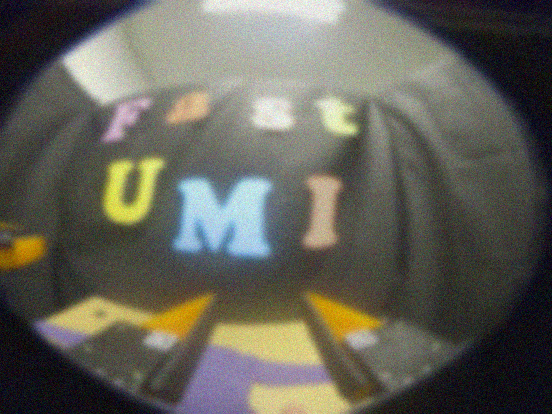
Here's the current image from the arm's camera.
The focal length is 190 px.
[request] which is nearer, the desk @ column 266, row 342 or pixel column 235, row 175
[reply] The desk @ column 266, row 342
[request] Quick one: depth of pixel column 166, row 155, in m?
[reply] 0.667m
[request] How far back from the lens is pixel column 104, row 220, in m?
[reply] 0.566m
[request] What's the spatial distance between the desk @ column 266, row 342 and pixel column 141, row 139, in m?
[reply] 1.089m
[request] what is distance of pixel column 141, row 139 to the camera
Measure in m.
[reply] 0.651m
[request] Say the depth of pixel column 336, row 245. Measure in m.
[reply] 0.732m
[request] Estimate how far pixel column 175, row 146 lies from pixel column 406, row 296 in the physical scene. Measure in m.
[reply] 1.216m
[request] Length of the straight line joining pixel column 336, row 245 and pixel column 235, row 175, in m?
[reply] 0.520m
